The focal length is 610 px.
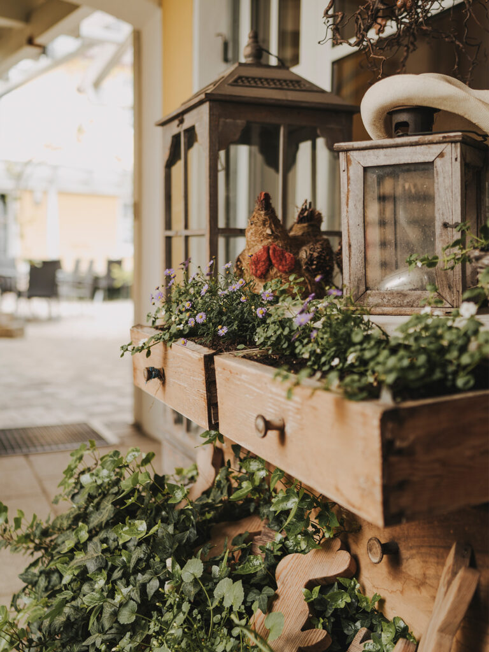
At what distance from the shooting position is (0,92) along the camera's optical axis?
6309 millimetres

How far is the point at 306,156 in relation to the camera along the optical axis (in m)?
2.11

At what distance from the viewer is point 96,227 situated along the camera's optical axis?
13.9 meters

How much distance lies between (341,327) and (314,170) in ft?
4.34

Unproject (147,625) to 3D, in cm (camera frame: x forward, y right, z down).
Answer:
(118, -19, 58)

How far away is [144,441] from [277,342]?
242 cm

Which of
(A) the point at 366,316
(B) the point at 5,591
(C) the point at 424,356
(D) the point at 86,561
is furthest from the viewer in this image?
(B) the point at 5,591

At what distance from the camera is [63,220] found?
13.4m

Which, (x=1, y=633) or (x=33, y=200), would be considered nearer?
(x=1, y=633)

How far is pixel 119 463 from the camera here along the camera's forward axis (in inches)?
58.1

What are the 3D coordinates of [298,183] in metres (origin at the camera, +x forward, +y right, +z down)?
(2.19, 0.19, -0.51)

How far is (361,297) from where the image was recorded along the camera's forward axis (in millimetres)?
1117

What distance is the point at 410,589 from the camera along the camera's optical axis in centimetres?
100

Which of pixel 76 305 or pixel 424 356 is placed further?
pixel 76 305

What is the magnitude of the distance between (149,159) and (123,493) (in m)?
2.00

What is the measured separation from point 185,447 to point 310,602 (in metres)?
1.12

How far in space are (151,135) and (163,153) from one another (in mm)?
1081

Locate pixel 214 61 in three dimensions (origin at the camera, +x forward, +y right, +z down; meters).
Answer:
(2.52, -0.12, -1.09)

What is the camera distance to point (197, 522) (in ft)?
4.49

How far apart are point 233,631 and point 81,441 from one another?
243cm

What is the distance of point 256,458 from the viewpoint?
1.33 meters

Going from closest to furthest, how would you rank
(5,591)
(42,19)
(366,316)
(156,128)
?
(366,316), (5,591), (156,128), (42,19)

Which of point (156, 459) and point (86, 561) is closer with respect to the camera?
point (86, 561)
